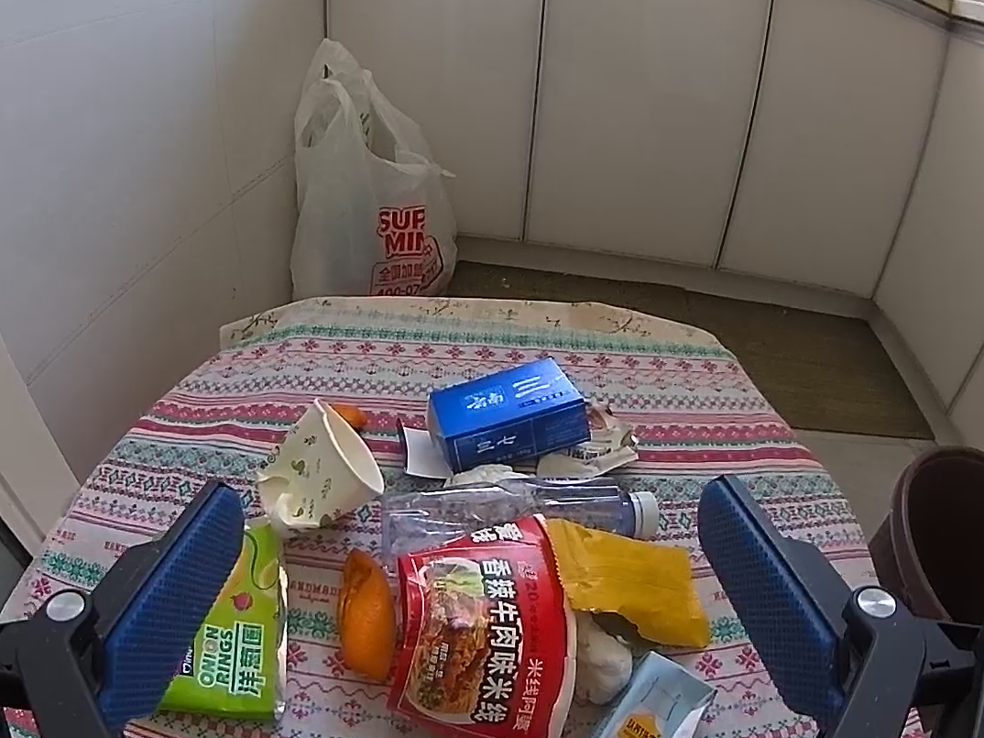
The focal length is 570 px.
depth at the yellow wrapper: 0.278 m
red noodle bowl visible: Yes
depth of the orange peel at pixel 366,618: 0.288 m
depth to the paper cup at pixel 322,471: 0.331 m
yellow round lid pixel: No yellow round lid in view
